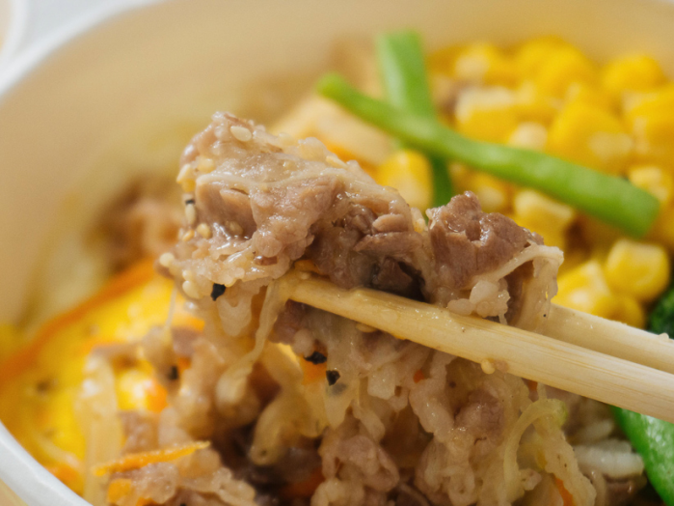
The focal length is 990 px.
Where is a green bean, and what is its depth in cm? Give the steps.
Location: (508, 161)
Opposite edges: (317, 89), (656, 216)
Span in pixels = √((656 - 317)² + (216 - 89)²) = 362 px
True span ≈ 4.9 cm
Depth = focal length · true span / span in pixels = 990 · 4.9 / 362 = 13.4 cm
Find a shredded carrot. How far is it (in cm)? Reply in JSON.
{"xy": [63, 323], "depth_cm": 13.4}
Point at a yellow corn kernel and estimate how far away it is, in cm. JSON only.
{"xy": [672, 127], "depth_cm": 13.3}
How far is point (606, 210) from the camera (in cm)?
13.0
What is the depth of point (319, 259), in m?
0.098
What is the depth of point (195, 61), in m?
0.150
